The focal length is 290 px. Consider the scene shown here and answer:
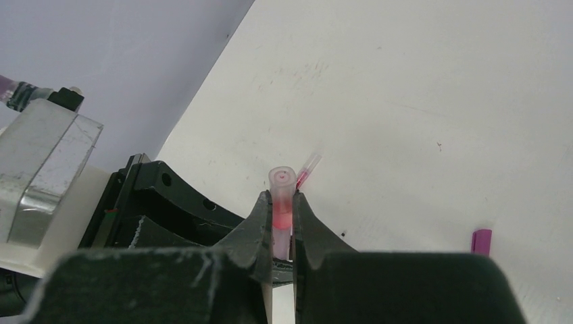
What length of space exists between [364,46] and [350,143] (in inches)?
6.31

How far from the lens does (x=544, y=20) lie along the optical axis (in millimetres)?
318

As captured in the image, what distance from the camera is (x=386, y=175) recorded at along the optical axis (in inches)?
13.57

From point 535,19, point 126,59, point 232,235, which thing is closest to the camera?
point 232,235

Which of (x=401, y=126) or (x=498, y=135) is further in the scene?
(x=401, y=126)

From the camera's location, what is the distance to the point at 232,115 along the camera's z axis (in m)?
0.531

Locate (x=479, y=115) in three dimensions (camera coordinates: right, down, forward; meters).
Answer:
(0.210, -0.053, 0.316)

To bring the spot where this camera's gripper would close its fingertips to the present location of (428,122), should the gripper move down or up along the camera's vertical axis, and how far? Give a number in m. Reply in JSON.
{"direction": "up", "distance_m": 0.067}

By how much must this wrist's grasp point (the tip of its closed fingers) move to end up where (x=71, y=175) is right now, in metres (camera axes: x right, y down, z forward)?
(-0.072, -0.014, -0.051)

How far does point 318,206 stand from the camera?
0.373 metres

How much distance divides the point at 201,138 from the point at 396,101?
35.2cm

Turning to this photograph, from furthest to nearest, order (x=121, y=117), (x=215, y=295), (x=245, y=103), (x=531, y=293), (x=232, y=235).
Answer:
1. (x=121, y=117)
2. (x=245, y=103)
3. (x=531, y=293)
4. (x=232, y=235)
5. (x=215, y=295)

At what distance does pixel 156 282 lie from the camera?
3.2 cm

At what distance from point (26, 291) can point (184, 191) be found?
101 mm

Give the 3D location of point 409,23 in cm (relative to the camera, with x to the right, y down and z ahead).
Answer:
(17.2, -19.8, 40.8)

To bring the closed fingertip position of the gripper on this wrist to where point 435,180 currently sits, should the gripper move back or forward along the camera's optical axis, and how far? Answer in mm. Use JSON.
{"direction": "forward", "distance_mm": 165}

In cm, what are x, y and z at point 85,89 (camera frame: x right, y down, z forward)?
(-39.2, -14.6, 56.1)

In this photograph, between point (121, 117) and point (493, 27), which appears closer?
point (493, 27)

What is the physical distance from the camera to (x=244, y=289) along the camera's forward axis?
1.77 inches

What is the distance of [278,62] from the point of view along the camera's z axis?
522 mm

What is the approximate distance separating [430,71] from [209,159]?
36.9 cm

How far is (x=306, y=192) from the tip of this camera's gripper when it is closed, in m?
0.244

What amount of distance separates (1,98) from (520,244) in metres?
0.366

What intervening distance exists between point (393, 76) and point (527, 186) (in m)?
0.200

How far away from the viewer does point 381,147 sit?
1.183 ft

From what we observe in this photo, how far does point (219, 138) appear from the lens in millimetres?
525

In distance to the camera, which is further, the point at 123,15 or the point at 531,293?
the point at 123,15
